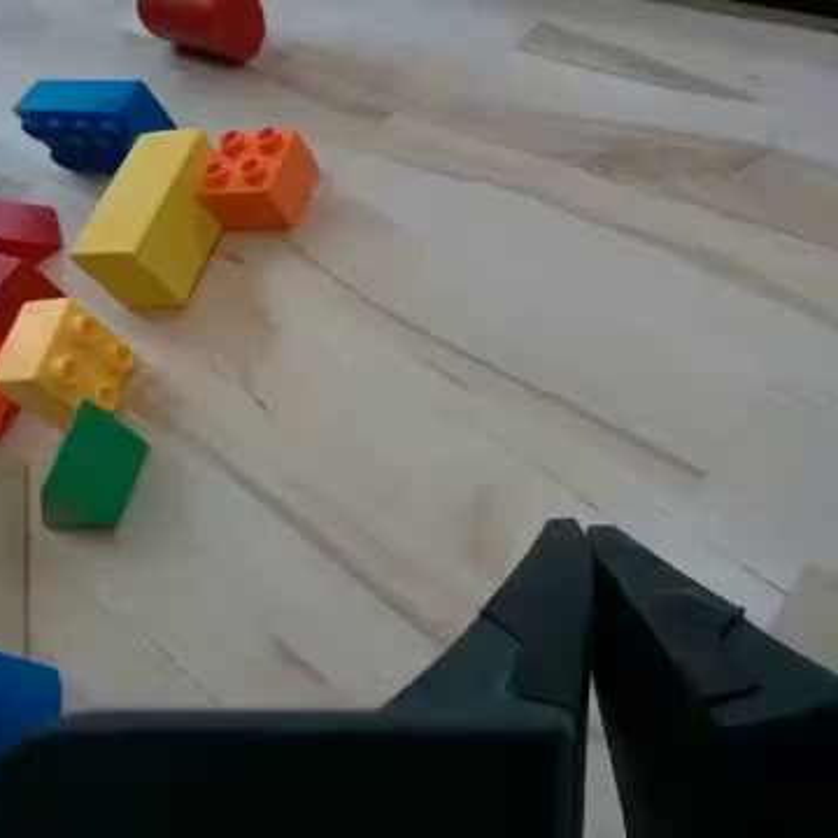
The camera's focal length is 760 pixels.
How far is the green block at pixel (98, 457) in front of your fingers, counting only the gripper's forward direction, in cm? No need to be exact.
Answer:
11cm or so.
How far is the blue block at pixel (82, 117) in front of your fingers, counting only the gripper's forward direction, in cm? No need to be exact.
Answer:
23cm or so.
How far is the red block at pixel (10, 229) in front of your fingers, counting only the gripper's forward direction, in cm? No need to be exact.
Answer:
22cm or so.
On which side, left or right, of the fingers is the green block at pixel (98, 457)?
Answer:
Easy: left.
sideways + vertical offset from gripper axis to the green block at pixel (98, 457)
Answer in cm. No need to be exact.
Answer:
It's 14cm left and 3cm down in the gripper's frame.
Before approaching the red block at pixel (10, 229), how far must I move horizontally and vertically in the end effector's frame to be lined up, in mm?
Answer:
The sideways and vertical offset from the gripper's axis to the red block at pixel (10, 229) is 221mm left and 23mm up.
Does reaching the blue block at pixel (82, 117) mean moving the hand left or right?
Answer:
Left, judging by the image.
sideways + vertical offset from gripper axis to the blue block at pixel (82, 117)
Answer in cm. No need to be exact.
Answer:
The sideways and vertical offset from the gripper's axis to the blue block at pixel (82, 117) is 19cm left and 7cm up.
